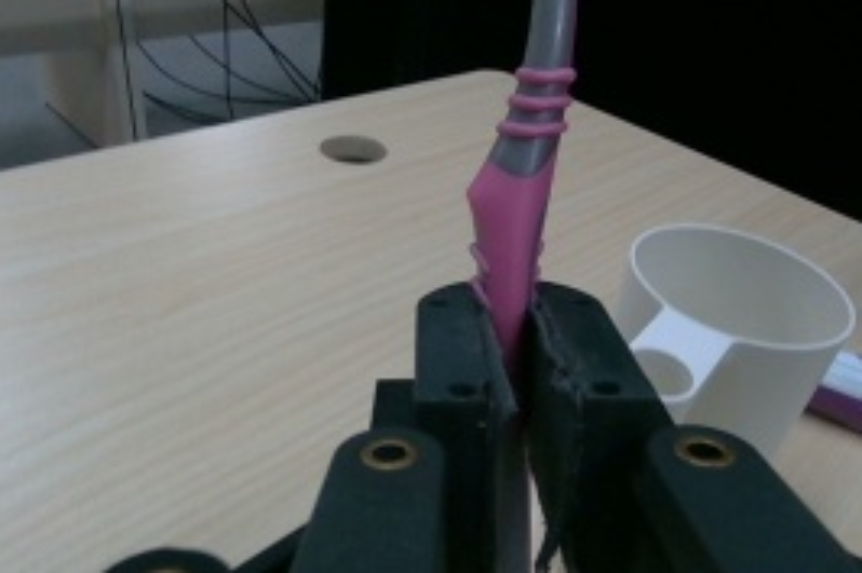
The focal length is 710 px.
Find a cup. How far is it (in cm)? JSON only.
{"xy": [737, 318], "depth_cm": 27.6}
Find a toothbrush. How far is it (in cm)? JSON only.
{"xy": [510, 186], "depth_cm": 9.4}
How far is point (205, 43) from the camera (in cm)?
186.7
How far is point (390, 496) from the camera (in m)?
0.062
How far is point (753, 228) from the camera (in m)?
0.495
